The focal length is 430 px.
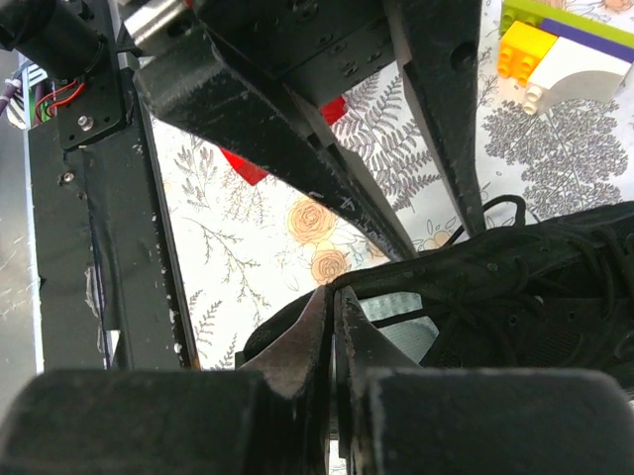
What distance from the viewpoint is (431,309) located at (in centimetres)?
19.2

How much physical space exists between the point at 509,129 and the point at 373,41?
0.656ft

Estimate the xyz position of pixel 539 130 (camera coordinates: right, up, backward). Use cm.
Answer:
(15.7, 7.6, -29.4)

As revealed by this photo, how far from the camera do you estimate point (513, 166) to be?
11.50 inches

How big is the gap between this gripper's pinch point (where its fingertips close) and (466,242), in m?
0.093

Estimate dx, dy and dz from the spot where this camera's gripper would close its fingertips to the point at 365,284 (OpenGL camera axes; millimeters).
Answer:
(17, -3, -57)

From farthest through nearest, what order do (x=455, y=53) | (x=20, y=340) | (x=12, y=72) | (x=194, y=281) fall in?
(x=12, y=72) → (x=20, y=340) → (x=194, y=281) → (x=455, y=53)

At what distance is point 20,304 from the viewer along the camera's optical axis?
0.383 m

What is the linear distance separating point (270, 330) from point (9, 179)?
385mm

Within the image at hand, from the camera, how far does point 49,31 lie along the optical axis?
38.9 cm

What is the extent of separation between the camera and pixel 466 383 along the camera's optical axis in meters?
0.033

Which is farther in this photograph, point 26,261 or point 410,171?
point 26,261

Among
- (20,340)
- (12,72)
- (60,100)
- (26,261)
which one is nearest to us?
(20,340)

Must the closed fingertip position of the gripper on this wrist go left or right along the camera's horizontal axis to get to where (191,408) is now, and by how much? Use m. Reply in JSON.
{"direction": "left", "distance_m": 0.016}

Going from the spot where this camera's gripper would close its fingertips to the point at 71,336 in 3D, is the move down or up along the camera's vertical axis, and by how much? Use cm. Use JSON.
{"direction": "down", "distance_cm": 6.1}

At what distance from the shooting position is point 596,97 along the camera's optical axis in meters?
0.285

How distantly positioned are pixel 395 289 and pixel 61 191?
0.349m

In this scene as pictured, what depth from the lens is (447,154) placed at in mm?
132

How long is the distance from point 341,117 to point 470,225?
21.0cm

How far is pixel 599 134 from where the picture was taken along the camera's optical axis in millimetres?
281

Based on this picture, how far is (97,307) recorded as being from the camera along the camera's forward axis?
355 mm

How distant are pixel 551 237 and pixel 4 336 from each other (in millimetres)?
429

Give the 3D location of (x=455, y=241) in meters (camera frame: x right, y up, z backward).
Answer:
(0.096, -0.003, -0.292)

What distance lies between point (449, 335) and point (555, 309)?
50 mm

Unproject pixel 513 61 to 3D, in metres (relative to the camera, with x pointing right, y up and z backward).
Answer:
(0.139, 0.124, -0.295)

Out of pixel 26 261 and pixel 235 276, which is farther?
pixel 26 261

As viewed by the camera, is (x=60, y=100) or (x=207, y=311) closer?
(x=207, y=311)
